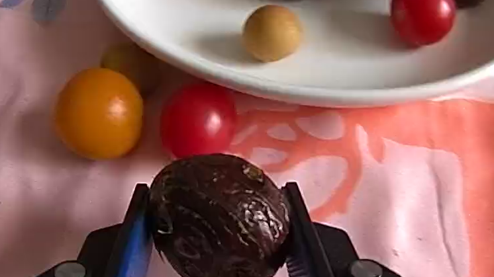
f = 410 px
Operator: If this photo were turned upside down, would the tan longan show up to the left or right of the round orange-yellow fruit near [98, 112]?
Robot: left
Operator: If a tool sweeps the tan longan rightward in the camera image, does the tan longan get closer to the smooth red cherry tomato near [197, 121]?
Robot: no
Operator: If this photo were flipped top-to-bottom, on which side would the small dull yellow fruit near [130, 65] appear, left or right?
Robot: left
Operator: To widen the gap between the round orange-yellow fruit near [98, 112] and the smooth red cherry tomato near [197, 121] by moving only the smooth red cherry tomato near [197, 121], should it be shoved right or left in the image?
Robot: right
